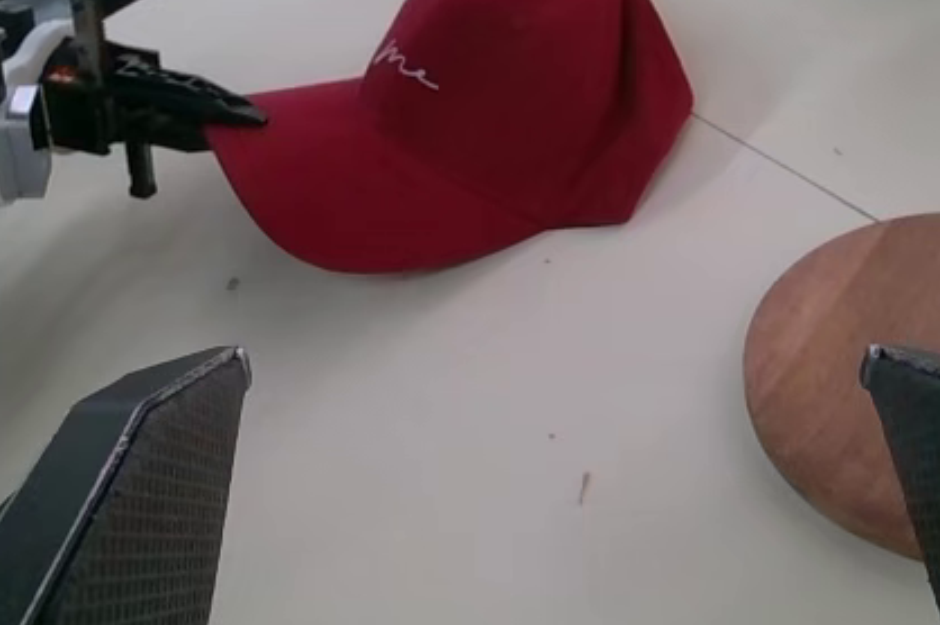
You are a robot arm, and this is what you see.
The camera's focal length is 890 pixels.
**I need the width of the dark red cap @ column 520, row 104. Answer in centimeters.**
12.0 centimeters

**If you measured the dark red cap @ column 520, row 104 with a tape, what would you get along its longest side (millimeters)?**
210 millimeters

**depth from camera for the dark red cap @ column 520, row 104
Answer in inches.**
15.8 inches

